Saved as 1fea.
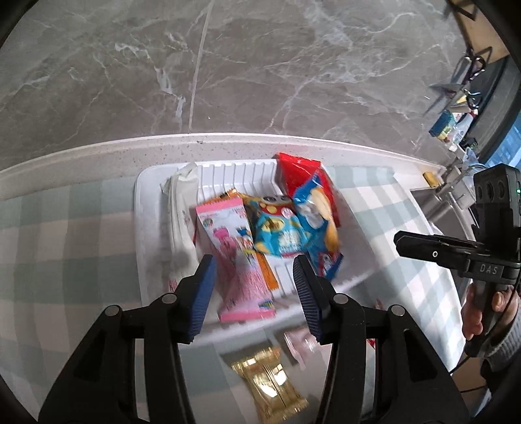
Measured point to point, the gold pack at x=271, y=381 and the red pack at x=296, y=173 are 25.0cm apart.
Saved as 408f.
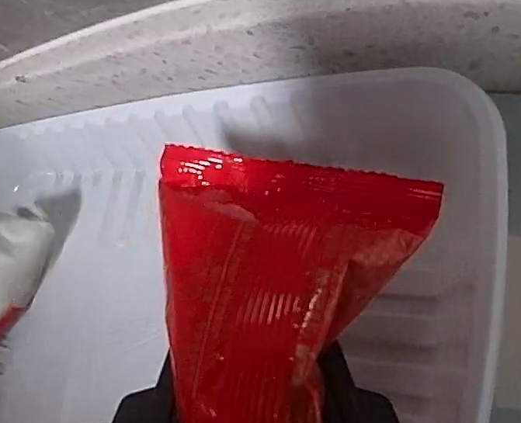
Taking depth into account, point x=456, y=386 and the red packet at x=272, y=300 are 5.4cm apart.
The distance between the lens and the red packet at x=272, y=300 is 9.4cm.
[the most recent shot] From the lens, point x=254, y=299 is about 9.5cm away.
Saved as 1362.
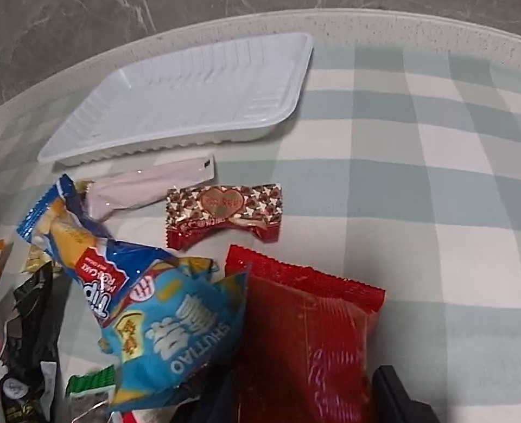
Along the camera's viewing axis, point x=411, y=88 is 28.4cm out.
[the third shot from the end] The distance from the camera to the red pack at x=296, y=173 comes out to 26.9cm.
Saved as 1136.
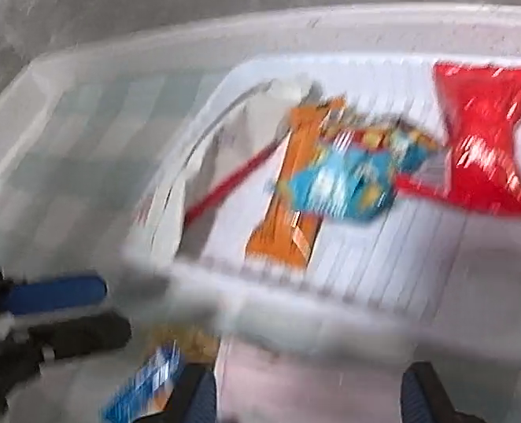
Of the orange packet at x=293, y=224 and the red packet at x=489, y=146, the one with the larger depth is the orange packet.
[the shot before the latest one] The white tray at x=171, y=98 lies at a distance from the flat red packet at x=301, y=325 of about 32.1cm.
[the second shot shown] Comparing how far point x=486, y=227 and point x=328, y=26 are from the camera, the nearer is point x=486, y=227.
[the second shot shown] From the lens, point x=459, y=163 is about 12.7cm away.
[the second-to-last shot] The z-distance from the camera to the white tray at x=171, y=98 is 35.6cm.
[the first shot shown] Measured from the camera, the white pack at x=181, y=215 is 17.7cm away.
